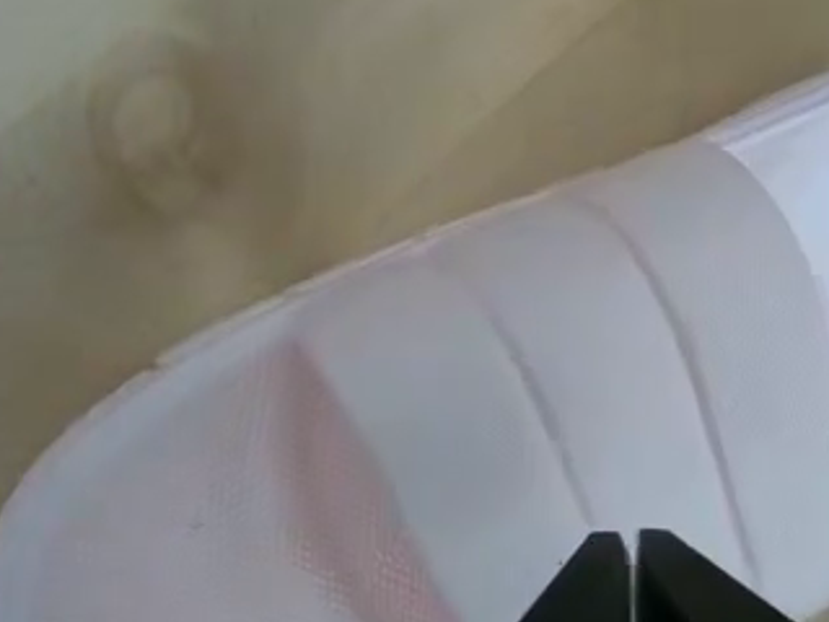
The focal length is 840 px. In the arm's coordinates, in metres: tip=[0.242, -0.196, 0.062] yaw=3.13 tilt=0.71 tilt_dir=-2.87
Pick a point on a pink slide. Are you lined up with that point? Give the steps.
Pink slide: pixel (522, 436)
Spot straight below the gripper: (365, 477)
Gap right in the picture ≈ -0.005 m (measured in the arm's xy plane; from this camera angle, the point appears right of the landing spot)
Gap up in the picture ≈ 0.016 m
Picture right, in the arm's axes = (cos(yaw), sin(yaw)) = (cos(3.13), sin(3.13)) = (-1.000, 0.012)
Picture up, in the arm's axes = (-sin(yaw), cos(yaw)) = (-0.012, -1.000)
Move = gap right × picture right + gap up × picture up = -0.005 × (-1.000, 0.012) + 0.016 × (-0.012, -1.000) = (0.005, -0.016) m
New position = tip + move = (0.242, -0.196) + (0.005, -0.016) = (0.247, -0.212) m
Length of the move = √(0.005² + (-0.016)²) = 0.017 m
Lined up (within 0.02 m)? 0.017 < 0.02, so yes
